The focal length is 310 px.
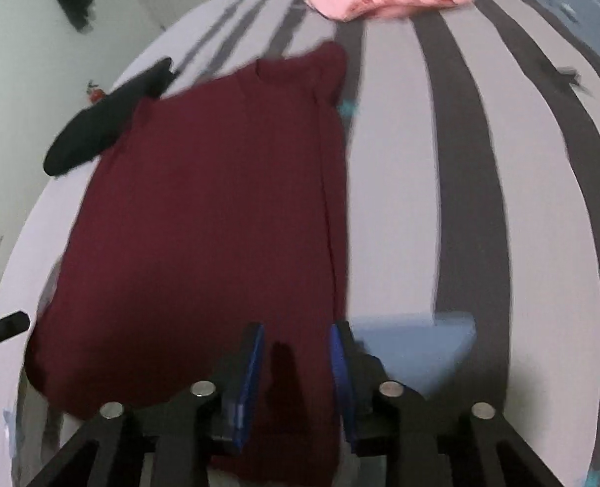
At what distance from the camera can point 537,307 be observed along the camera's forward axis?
0.11m

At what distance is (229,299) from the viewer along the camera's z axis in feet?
0.54

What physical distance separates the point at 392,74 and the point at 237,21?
0.42 metres

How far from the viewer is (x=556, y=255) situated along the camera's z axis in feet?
0.38

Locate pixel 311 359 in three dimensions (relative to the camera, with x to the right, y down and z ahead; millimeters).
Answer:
(5, 54, 134)

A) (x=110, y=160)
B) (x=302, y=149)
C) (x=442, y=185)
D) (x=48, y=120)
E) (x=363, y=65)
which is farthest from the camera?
(x=48, y=120)

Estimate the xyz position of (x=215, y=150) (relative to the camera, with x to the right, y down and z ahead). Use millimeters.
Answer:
(-68, -75, 233)

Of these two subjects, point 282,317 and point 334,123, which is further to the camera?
point 334,123

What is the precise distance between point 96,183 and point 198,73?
0.22 metres

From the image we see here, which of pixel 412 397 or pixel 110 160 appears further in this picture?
pixel 110 160

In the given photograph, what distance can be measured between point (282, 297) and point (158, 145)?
0.22m

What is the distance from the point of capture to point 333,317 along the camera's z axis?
14.2cm

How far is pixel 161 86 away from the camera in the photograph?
15.27 inches

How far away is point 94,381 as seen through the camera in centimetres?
16.6

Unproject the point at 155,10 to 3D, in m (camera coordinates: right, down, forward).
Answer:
(-1.067, -1.756, 1.590)

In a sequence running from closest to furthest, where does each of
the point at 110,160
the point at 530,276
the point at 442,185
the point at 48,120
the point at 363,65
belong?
the point at 530,276 → the point at 442,185 → the point at 363,65 → the point at 110,160 → the point at 48,120

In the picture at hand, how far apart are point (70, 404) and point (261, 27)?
54.4 cm

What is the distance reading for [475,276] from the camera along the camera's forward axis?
130 mm

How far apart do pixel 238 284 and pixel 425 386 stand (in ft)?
0.36

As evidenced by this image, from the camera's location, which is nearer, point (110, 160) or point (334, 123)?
point (334, 123)

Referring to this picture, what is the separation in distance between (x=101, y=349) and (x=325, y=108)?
247 mm

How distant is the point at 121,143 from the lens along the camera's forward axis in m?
0.31

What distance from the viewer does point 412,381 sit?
0.12 meters
